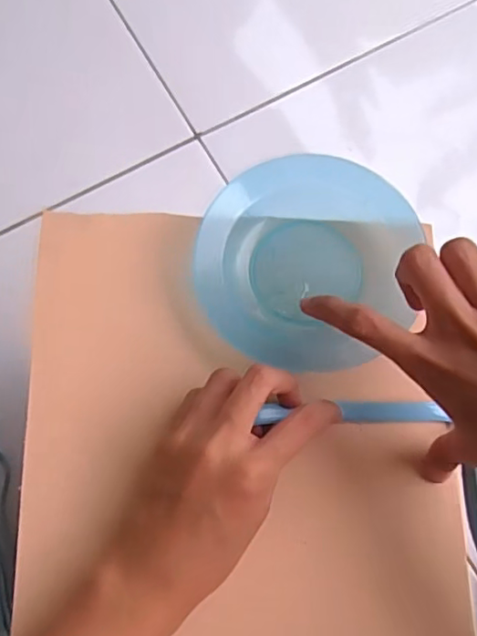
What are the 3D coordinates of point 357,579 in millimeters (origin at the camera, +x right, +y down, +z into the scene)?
(63, 137, 295)

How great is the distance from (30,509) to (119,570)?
2.83 inches

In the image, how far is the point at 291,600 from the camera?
0.29 m

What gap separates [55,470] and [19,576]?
5.6 cm

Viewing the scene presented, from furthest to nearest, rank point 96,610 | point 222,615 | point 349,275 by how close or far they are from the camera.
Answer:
point 349,275 → point 222,615 → point 96,610

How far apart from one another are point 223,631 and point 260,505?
0.08 metres

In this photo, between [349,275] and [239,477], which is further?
[349,275]

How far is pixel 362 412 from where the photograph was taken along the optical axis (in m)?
0.31

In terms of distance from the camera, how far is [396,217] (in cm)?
33.1

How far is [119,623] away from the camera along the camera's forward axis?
25.5 cm

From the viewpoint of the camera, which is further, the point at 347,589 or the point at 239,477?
the point at 347,589

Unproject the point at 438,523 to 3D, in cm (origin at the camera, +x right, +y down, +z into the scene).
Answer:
(10.6, 10.9, 29.8)

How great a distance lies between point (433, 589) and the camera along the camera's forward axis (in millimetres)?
288

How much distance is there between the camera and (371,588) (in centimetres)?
29.2

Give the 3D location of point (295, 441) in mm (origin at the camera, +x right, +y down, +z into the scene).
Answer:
(28, 60, 273)

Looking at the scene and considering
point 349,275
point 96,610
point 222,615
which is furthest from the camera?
point 349,275

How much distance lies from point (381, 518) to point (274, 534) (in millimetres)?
58

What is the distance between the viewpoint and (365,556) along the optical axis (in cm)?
29.7

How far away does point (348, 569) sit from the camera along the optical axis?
296 millimetres

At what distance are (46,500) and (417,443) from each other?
207 mm

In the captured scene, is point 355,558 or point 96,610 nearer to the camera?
point 96,610

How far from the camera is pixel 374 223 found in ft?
1.10
